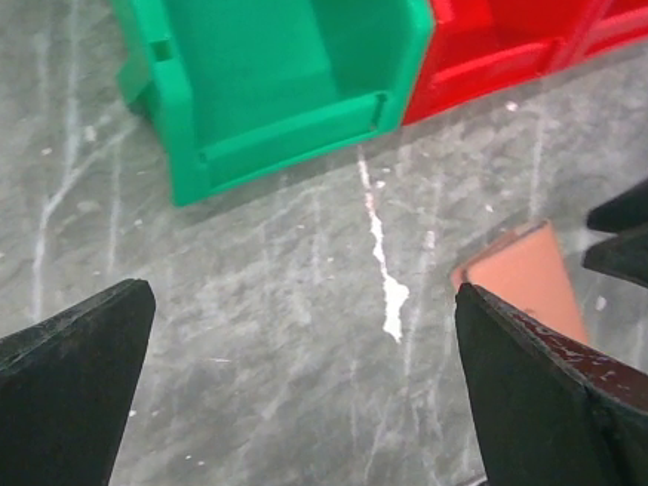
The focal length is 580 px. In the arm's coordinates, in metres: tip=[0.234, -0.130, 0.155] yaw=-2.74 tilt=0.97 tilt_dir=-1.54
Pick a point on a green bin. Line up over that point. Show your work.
Green bin: pixel (275, 58)
Where the gripper would land: (189, 265)
Gap right in the picture ≈ 0.043 m
Gap up in the picture ≈ 0.107 m
Picture right, in the arm's axes = (cos(yaw), sin(yaw)) = (cos(-2.74), sin(-2.74)) = (-0.920, -0.391)
Picture up, in the arm's axes = (-sin(yaw), cos(yaw)) = (0.391, -0.920)
Move = gap right × picture right + gap up × picture up = 0.043 × (-0.920, -0.391) + 0.107 × (0.391, -0.920) = (0.002, -0.115) m
Target = tip + move = (0.234, -0.130) + (0.002, -0.115) = (0.236, -0.245) m
Length of the move = √(0.002² + (-0.115)²) = 0.115 m
Lined up to begin with (within 0.02 m)? 0.115 ≥ 0.02, so no
